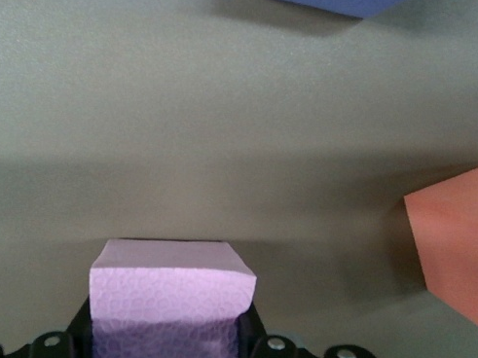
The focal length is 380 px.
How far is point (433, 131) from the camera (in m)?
0.193
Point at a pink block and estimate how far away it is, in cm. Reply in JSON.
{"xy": [455, 214], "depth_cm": 16.5}
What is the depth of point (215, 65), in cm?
18.0
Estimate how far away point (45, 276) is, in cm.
19.5
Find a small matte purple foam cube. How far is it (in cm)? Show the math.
Position in the image: (168, 300)
Endpoints: (93, 322), (236, 325)
Size in the image = sqrt((236 - 93)^2 + (325 - 322)^2) = 143 px
Real size: about 4.9 cm
Depth = focal length * real size / size in the image = 380 * 4.9 / 143 = 13.0 cm
